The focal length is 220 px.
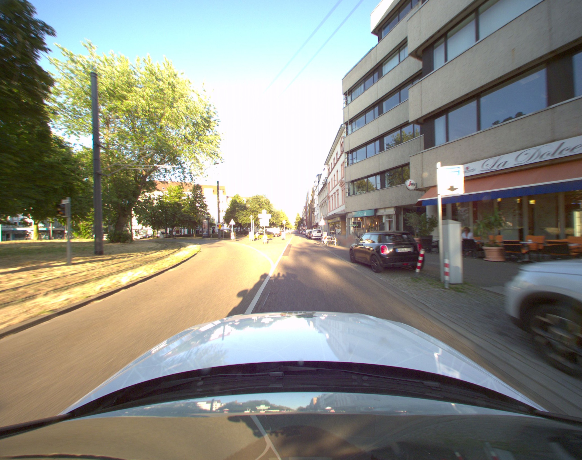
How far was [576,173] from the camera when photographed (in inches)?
271

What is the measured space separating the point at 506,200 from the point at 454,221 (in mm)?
2919

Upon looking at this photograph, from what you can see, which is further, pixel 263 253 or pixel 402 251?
pixel 263 253

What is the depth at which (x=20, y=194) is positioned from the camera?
1027 cm

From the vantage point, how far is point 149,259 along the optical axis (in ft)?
43.1

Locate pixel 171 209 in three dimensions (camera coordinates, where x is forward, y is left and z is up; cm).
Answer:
(5309, 3006, 456)

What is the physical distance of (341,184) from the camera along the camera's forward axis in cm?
3224

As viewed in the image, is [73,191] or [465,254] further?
[73,191]

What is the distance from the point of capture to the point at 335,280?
21.6ft

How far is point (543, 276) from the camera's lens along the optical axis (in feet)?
7.94

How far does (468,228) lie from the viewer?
405 inches

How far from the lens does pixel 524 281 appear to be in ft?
8.58

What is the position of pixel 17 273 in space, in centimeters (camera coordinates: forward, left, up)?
(795, 1015, -163)

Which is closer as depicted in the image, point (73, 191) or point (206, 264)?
point (206, 264)

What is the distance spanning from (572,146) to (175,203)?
60361mm

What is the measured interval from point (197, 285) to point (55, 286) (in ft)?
14.5

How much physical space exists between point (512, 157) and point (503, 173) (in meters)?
0.70

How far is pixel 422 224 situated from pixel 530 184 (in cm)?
502

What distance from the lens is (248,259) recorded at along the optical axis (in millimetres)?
12158

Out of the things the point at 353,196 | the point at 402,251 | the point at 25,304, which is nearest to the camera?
the point at 25,304

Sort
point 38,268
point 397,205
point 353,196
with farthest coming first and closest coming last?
point 353,196 > point 397,205 > point 38,268

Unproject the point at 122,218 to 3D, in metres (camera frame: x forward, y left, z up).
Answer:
(23.23, 18.39, 1.04)

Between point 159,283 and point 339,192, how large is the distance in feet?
100
